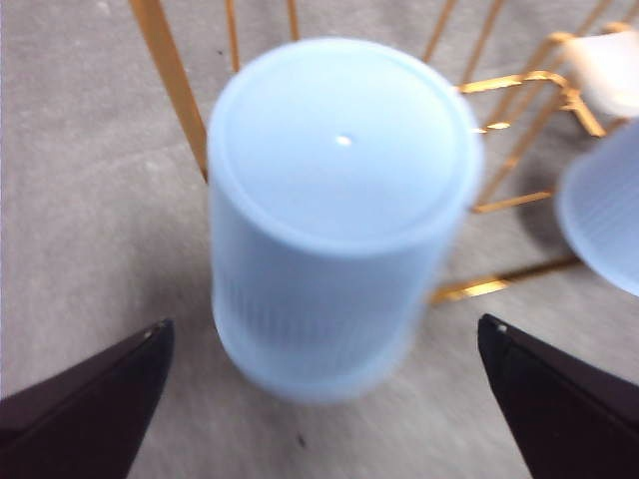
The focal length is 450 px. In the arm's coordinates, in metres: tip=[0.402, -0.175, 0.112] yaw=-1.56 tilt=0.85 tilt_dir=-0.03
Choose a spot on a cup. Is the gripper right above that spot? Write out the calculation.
Cup: at (338, 215)
Spot straight below the gripper: (326, 331)
Offset right in the image ≈ 0.000 m
Offset up in the image ≈ 0.009 m
Image right, in the arm's axes = (cos(yaw), sin(yaw)) = (cos(-1.56), sin(-1.56)) = (0.011, -1.000)
Image up, in the arm's axes = (-sin(yaw), cos(yaw)) = (1.000, 0.011)
Move = offset right × image right + offset up × image up = 0.000 × (0.011, -1.000) + 0.009 × (1.000, 0.011) = (0.009, 0.000) m
Goal = tip + move = (0.402, -0.175) + (0.009, 0.000) = (0.411, -0.175) m
Length of the move = √(0.009² + 0.000²) = 0.009 m
Lined up (within 0.02 m)? 0.009 < 0.02, so yes
